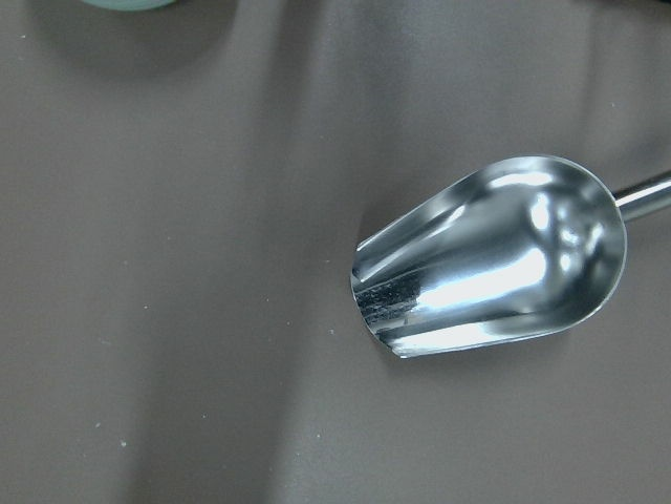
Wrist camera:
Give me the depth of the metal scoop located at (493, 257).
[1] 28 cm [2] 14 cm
[1]
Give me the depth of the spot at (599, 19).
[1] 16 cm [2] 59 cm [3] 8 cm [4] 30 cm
[4]
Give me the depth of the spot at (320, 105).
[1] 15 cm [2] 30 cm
[2]
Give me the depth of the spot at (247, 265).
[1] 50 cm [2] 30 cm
[2]
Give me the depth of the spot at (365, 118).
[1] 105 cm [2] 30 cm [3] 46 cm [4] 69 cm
[2]
